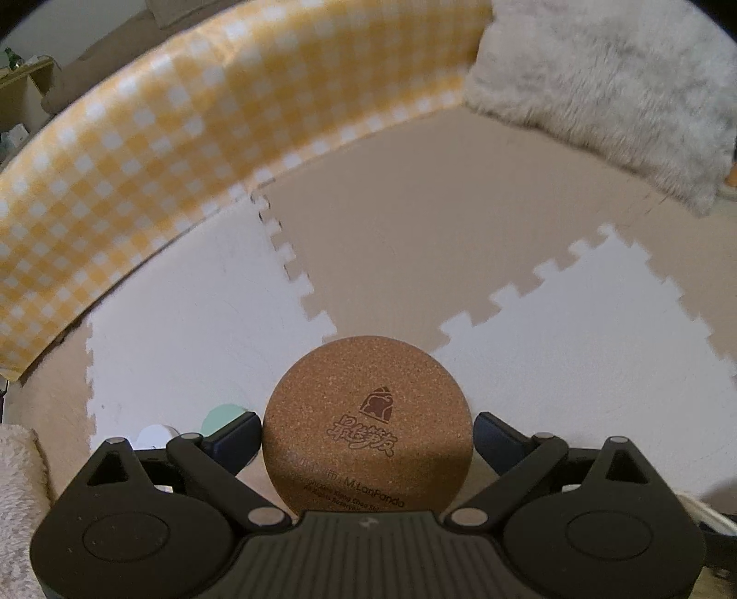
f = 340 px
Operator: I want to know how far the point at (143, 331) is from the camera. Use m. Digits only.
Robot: 0.320
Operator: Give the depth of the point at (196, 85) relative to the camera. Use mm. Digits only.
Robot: 232
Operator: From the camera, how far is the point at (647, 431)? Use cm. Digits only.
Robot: 17.9
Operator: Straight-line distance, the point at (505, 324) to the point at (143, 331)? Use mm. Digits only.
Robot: 357
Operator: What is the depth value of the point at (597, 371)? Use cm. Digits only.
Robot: 21.0
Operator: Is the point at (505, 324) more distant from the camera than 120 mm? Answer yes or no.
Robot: Yes
